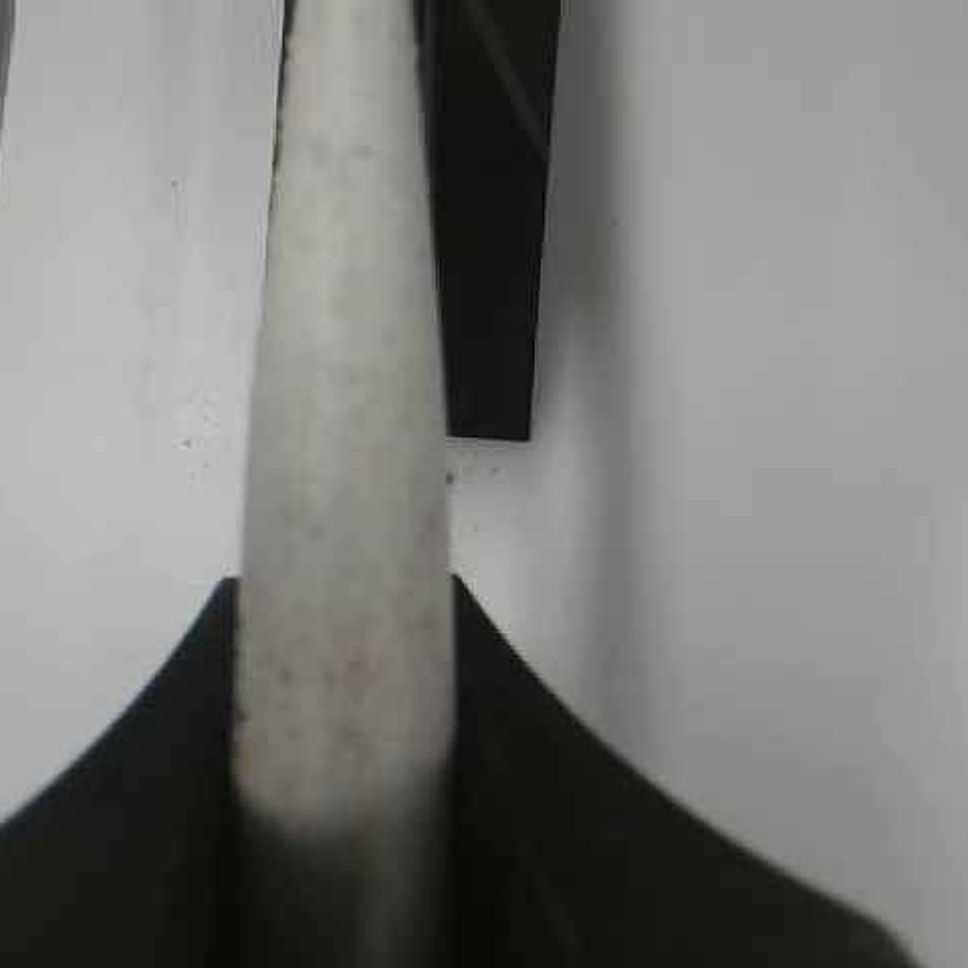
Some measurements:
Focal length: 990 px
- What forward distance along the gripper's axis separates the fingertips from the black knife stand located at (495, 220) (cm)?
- About 17.9 cm.
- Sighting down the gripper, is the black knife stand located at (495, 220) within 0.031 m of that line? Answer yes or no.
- No.
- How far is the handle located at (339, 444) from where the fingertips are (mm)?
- About 49 mm.
